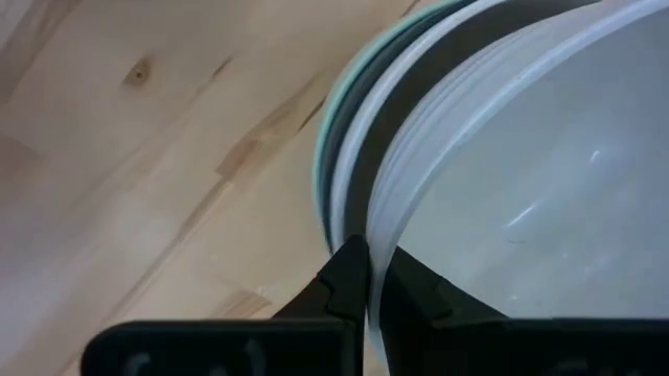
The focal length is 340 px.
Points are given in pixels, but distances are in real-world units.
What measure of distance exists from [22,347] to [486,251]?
29.9cm

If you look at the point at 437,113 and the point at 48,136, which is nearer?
the point at 437,113

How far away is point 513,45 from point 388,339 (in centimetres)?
7.9

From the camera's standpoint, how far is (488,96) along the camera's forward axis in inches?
2.88

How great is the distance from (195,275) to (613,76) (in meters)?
0.248

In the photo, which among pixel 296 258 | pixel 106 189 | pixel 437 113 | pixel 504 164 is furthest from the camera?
pixel 296 258

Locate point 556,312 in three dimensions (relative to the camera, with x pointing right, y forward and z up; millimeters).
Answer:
(96, 146, -53)

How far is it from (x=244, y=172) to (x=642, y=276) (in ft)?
0.677

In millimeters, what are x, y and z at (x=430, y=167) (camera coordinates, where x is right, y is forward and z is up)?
(21, 76, 5)

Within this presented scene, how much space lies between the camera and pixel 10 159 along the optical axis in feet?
0.580

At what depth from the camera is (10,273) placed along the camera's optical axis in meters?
0.203

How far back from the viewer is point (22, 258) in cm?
20.1

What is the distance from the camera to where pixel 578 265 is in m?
0.146

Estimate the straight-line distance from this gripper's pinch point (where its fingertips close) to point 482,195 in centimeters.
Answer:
5.5

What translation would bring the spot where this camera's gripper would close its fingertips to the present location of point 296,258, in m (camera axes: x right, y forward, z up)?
(-0.041, 0.144, -0.031)

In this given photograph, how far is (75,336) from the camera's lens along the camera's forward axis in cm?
23.4

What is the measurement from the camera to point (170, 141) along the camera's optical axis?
0.194m

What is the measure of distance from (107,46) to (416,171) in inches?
6.77

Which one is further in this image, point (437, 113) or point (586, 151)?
point (586, 151)

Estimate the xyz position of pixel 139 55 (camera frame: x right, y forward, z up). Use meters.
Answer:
(-0.101, 0.172, 0.069)

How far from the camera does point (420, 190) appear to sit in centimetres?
7.8

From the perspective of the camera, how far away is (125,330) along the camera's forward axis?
0.034 m

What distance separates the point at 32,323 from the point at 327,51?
0.258 meters

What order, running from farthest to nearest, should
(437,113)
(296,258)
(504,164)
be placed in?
(296,258) > (504,164) > (437,113)

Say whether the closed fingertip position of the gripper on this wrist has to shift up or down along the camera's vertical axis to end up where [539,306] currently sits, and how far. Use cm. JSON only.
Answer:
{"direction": "down", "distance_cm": 3.1}

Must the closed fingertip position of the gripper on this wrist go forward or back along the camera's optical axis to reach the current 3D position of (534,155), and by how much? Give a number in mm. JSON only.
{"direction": "forward", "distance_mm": 20}

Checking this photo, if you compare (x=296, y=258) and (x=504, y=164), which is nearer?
(x=504, y=164)
